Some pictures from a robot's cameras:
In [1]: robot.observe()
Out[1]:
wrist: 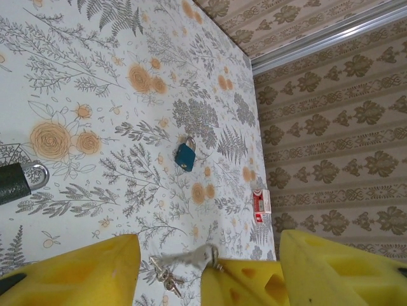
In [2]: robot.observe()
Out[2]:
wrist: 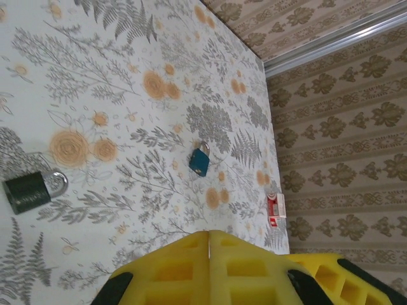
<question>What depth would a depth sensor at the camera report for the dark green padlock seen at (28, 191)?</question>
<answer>The depth is 0.218 m.</answer>
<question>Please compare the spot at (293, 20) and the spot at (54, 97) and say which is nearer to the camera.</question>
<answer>The spot at (54, 97) is closest.</answer>
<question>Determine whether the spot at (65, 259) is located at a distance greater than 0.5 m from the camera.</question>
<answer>no</answer>
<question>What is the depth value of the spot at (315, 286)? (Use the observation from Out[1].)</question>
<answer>Roughly 0.065 m from the viewpoint.</answer>
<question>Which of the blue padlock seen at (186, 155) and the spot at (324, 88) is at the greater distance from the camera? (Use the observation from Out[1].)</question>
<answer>The spot at (324, 88) lies farther out.</answer>
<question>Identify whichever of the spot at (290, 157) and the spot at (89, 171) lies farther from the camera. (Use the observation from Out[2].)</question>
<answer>My answer is the spot at (290, 157).</answer>
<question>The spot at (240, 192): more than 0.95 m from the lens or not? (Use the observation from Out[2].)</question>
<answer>no</answer>
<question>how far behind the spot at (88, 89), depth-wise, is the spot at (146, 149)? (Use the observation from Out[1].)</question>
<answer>The spot at (146, 149) is 0.063 m farther back.</answer>
